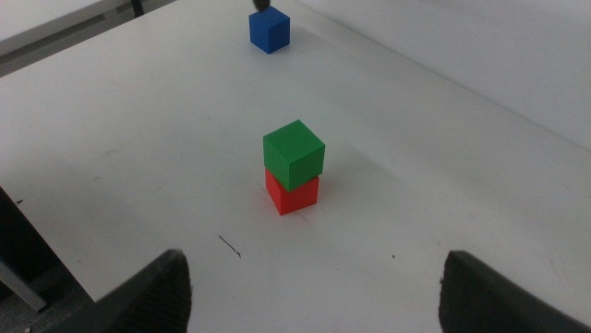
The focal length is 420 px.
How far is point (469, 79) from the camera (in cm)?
68.7
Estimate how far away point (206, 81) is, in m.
0.667
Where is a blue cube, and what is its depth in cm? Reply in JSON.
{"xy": [269, 30], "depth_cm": 68.6}
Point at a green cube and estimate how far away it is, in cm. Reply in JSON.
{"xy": [295, 154], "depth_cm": 44.4}
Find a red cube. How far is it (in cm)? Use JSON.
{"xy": [295, 193], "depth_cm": 49.6}
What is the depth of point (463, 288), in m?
0.105
